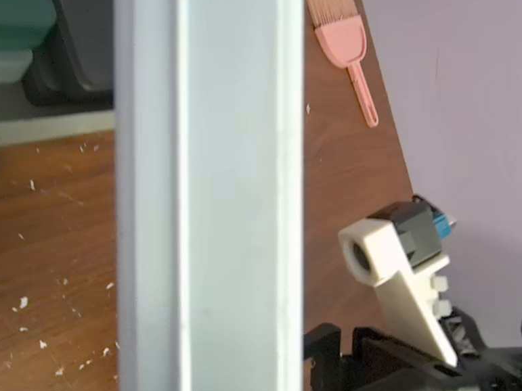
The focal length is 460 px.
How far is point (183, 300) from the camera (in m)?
0.068
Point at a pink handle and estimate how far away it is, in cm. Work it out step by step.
Pixel: (355, 68)
Endpoints: (352, 62), (374, 126)
Apparent size = sqrt((374 - 352)**2 + (126 - 62)**2) = 68 px
Real size ~ 8.5 cm
Depth = focal length * real size / apparent size = 460 * 8.5 / 68 = 57.5 cm
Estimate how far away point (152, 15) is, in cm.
6.5
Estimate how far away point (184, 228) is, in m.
0.067
